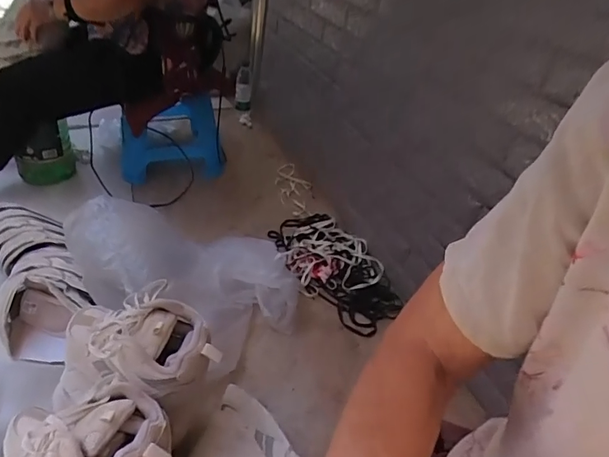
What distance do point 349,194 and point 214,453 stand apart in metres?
0.636

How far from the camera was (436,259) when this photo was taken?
1.086 m

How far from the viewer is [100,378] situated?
567 mm

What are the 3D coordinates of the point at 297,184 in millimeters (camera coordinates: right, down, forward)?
(-26, -150, 1522)

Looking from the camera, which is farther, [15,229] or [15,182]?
[15,182]

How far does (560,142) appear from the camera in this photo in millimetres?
262

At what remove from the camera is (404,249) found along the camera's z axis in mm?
1091

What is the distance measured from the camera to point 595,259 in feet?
0.788

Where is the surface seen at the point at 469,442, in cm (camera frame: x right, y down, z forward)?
(14.3, 18.7, 40.1)

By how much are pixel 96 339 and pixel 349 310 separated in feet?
2.063

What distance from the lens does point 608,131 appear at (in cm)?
24.0

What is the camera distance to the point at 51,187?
1.336m

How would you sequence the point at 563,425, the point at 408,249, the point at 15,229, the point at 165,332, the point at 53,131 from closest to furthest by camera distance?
the point at 563,425 < the point at 165,332 < the point at 15,229 < the point at 408,249 < the point at 53,131

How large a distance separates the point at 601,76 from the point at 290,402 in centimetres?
74.1

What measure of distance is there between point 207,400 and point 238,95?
1371 millimetres

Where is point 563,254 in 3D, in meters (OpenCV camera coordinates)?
(0.141, 0.014, 0.256)

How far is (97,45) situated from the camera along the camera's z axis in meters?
1.136

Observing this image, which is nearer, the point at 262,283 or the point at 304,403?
the point at 304,403

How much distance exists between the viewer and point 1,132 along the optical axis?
1263 mm

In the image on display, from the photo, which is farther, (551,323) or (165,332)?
(165,332)

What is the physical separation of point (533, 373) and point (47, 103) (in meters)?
1.370

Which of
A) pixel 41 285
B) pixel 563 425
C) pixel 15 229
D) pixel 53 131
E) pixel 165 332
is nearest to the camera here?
pixel 563 425

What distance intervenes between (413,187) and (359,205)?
130mm
